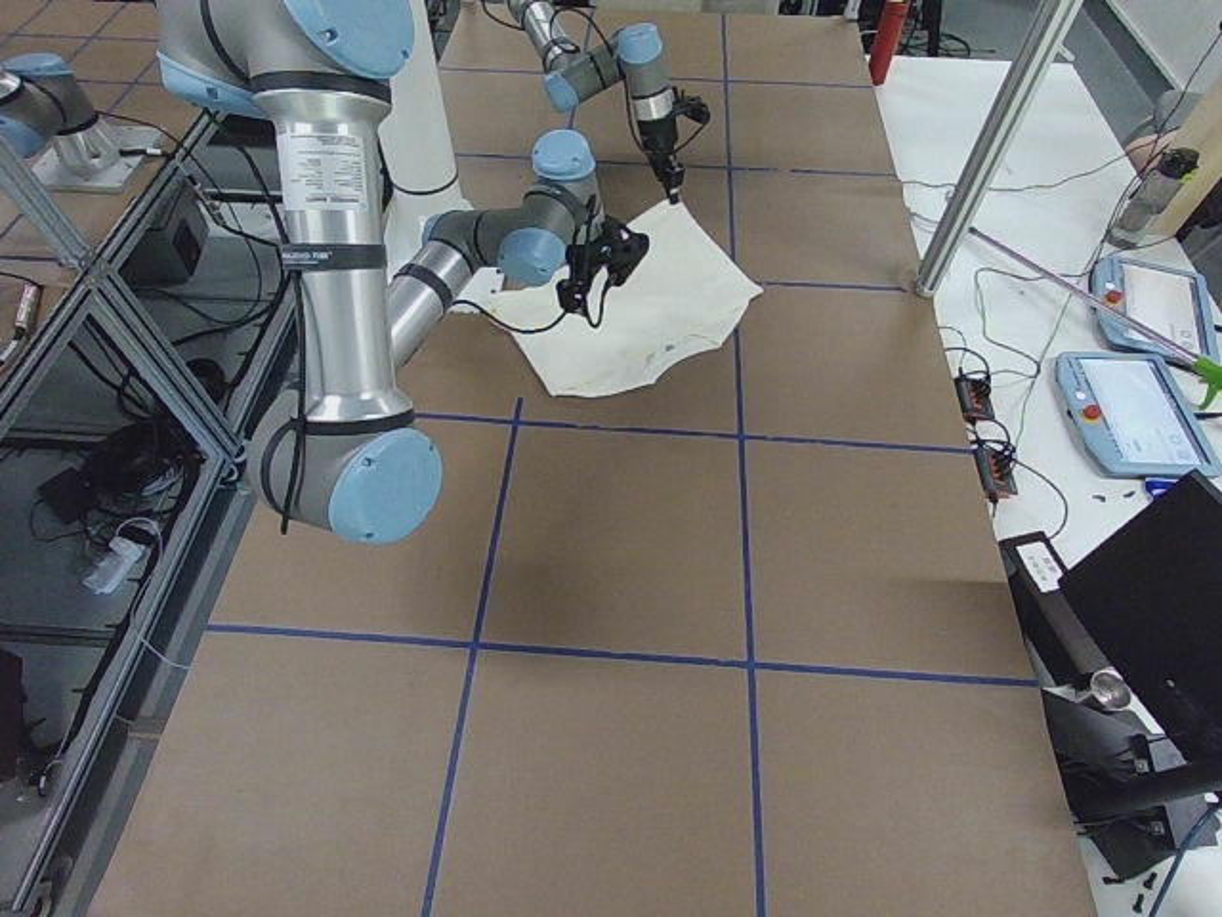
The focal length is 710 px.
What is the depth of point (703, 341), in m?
1.362
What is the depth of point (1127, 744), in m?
0.996
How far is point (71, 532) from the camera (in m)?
1.934
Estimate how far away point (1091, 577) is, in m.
0.960
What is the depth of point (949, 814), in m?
0.896
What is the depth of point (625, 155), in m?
1.722
